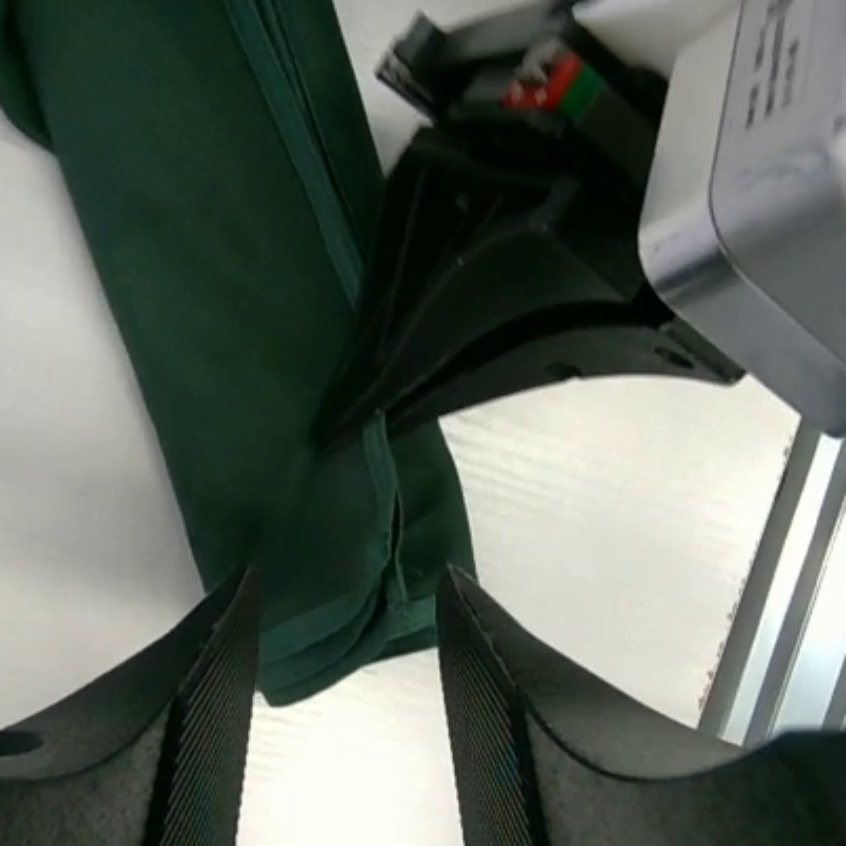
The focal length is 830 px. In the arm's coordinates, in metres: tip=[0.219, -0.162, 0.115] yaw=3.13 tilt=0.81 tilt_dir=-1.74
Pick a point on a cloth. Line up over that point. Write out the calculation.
Cloth: at (196, 108)
Spot straight below the gripper: (297, 532)
Offset right in the image ≈ -0.026 m
Offset up in the image ≈ 0.120 m
Image right, in the arm's axes = (cos(yaw), sin(yaw)) = (cos(3.13), sin(3.13)) = (-1.000, 0.012)
Image up, in the arm's axes = (-sin(yaw), cos(yaw)) = (-0.012, -1.000)
Move = offset right × image right + offset up × image up = -0.026 × (-1.000, 0.012) + 0.120 × (-0.012, -1.000) = (0.025, -0.120) m
Target = tip + move = (0.219, -0.162) + (0.025, -0.120) = (0.244, -0.282) m
Length of the move = √(0.025² + (-0.120)²) = 0.123 m
Lined up already (within 0.02 m)? 0.123 ≥ 0.02, so no
